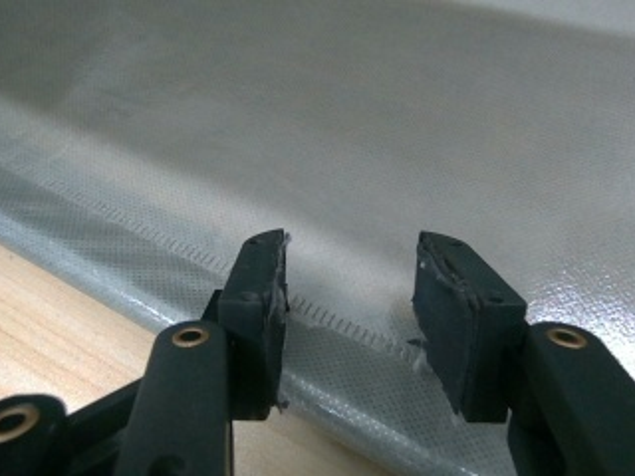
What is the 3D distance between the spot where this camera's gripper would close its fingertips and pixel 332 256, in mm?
4

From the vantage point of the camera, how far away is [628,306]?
0.330 feet

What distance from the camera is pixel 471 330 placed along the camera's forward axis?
7.2 centimetres

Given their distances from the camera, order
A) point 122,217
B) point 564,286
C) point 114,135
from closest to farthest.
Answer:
point 564,286 → point 122,217 → point 114,135

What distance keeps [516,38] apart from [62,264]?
0.635ft

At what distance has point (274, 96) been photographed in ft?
0.564

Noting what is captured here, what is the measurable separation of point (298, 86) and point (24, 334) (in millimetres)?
128

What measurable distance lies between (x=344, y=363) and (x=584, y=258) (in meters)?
0.071

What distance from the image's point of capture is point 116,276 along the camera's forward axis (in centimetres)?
10.6

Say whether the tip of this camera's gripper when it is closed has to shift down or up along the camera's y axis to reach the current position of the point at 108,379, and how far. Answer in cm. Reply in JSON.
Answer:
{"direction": "down", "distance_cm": 2.9}

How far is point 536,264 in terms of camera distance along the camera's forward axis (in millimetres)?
112

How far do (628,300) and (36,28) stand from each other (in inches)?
9.99

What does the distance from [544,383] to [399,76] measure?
14.6 centimetres

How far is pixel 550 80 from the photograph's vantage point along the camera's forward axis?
0.566ft

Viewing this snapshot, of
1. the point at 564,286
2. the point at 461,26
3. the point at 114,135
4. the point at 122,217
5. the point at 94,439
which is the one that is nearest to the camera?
the point at 94,439

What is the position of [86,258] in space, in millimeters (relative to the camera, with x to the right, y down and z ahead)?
(-60, 5, 112)

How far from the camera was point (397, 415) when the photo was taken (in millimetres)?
90

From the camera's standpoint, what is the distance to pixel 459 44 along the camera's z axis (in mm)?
186

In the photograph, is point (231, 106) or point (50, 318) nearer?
point (50, 318)

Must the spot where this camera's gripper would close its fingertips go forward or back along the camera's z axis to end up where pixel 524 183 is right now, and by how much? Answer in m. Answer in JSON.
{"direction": "forward", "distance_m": 0.027}

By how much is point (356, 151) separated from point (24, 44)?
163 millimetres

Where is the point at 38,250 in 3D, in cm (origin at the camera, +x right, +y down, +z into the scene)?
(-7.6, 0.3, 11.6)

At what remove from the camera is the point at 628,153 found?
146 mm

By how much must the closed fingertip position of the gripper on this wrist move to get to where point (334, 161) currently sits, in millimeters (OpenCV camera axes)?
(-2, -32, 31)

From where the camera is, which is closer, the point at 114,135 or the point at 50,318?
the point at 50,318

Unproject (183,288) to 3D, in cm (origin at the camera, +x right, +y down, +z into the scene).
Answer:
(-3.2, 1.2, 10.4)

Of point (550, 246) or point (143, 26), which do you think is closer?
point (550, 246)
